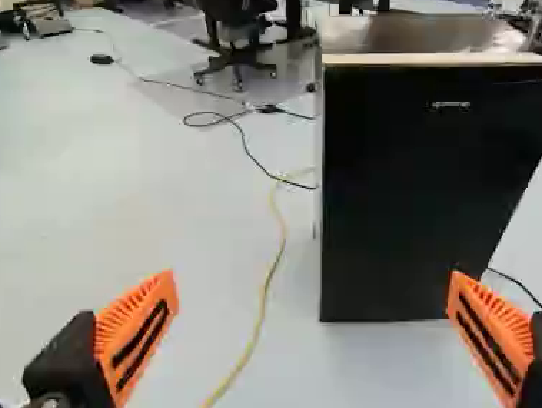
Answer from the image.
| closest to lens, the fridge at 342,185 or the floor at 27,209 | the fridge |
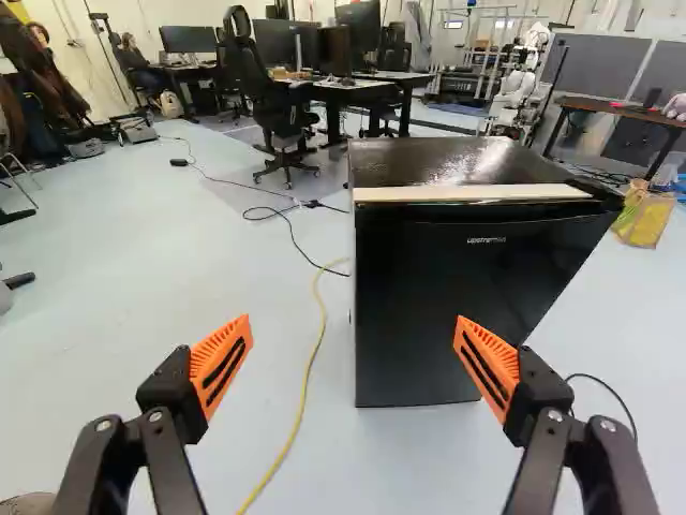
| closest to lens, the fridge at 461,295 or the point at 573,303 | the fridge at 461,295 |
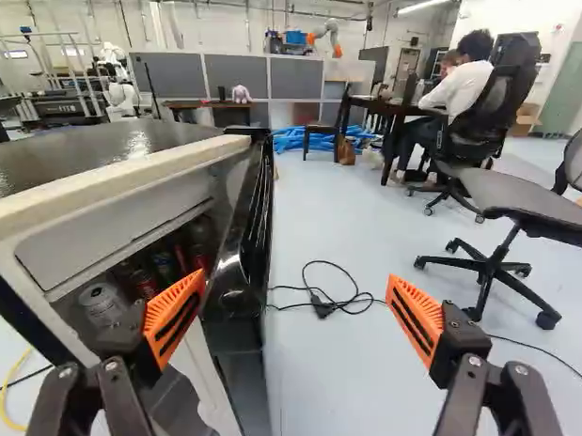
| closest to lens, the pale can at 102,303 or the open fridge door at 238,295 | the open fridge door |
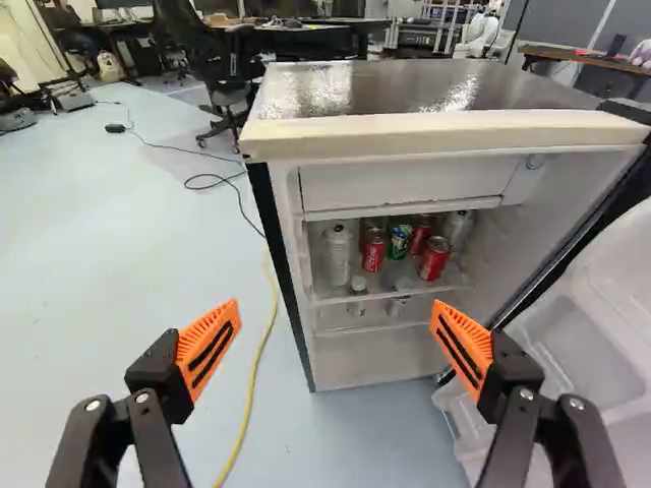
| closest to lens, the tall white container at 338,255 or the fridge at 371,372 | the tall white container |
